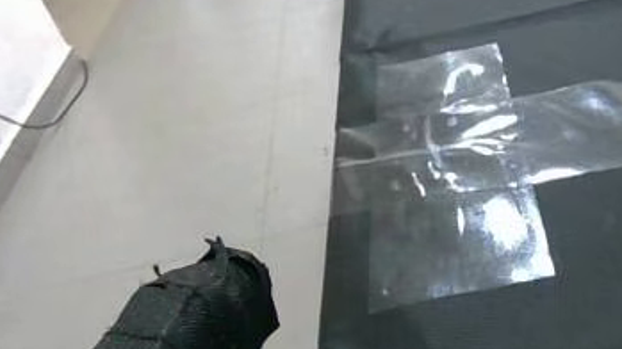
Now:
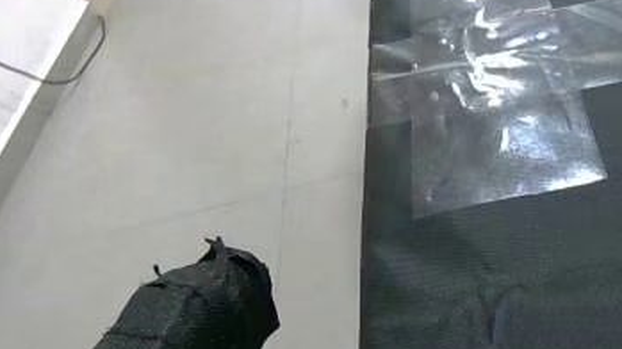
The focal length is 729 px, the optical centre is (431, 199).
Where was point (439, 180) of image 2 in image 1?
[395, 273]
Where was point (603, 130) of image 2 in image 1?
[552, 226]
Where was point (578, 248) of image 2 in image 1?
[524, 347]
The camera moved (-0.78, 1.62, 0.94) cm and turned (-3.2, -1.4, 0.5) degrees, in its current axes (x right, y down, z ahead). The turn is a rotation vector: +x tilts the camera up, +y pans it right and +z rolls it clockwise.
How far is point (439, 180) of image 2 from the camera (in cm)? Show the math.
Match in image 1: (395, 273)
Lens distortion: small
Without the rotation = (395, 273) rotated by (3.2, 1.4, -0.5) degrees = (413, 232)
Parallax in y = 232 − 180 = 52 px
Pixels from centre = 232 − 199 = 33 px
Depth = (focal length × move down − pixels from centre × move ahead) ÷ parallax = (729 × 1.62 − 33 × 0.94) ÷ 52 = (1180.98 − 31.02) ÷ 52 = 1149.96 ÷ 52 = 22.1 cm
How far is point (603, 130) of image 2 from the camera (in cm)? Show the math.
Match in image 1: (552, 226)
Lens distortion: small
Without the rotation = (552, 226) rotated by (3.2, 1.4, -0.5) degrees = (570, 184)
Parallax in y = 184 − 130 = 54 px
Pixels from centre = 184 − 199 = -15 px
Depth = (focal length × move down − pixels from centre × move ahead) ÷ parallax = (729 × 1.62 − (-15) × 0.94) ÷ 54 = (1180.98 − (-14.1)) ÷ 54 = 1195.08 ÷ 54 = 22.1 cm
